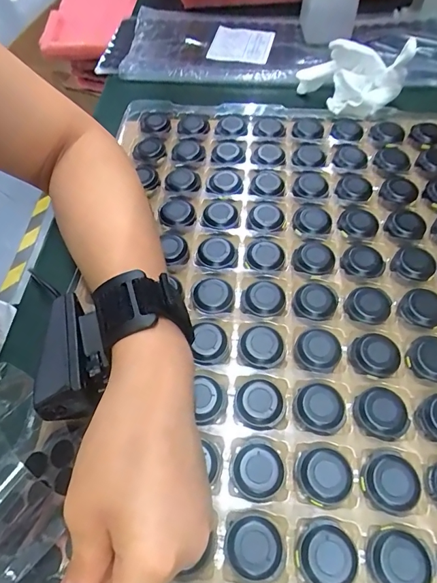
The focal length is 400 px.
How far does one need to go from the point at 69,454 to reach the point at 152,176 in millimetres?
236

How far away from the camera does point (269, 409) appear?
0.786 ft

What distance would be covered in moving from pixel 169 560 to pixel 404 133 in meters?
0.38

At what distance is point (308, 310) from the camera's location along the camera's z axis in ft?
0.90

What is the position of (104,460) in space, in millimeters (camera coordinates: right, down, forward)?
(-48, 71, 167)

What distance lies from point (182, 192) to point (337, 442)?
22.4 centimetres

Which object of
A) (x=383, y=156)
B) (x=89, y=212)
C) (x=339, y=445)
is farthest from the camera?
(x=383, y=156)

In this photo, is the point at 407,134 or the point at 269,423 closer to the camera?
the point at 269,423

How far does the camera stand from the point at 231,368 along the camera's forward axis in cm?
25.3

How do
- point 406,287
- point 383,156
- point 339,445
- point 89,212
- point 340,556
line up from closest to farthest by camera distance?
point 340,556 → point 339,445 → point 89,212 → point 406,287 → point 383,156

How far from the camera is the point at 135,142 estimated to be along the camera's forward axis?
1.244 ft

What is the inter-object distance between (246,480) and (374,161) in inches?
11.24

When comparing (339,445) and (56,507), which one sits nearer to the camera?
(56,507)

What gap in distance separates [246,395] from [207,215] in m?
0.15

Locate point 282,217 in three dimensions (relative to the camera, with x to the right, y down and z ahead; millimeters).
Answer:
(52, -60, 324)

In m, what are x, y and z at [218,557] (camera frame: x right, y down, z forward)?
(0.000, 0.135, 0.202)

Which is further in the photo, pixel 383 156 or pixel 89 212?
pixel 383 156

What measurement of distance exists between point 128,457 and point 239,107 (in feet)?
1.16

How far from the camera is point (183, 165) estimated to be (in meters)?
0.36

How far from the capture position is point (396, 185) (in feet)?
1.09

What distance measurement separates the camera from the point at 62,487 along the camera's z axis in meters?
0.21

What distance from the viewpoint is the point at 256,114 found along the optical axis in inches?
15.66

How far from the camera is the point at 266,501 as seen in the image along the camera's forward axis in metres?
0.21
